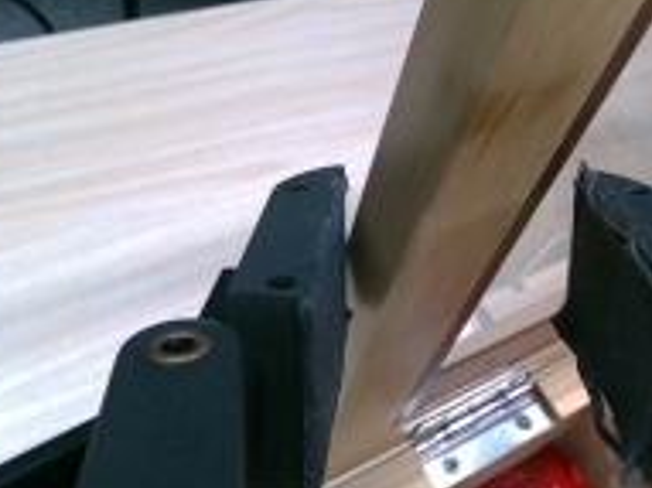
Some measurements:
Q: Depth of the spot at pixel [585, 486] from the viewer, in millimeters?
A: 195 millimeters
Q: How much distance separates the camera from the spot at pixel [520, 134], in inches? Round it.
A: 3 inches
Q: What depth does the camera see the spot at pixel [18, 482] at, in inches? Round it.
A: 3 inches
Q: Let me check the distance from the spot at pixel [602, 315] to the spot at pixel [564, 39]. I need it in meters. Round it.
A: 0.04 meters
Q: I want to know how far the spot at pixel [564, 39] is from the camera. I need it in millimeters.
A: 72 millimeters
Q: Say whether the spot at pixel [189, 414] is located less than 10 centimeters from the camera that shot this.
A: yes
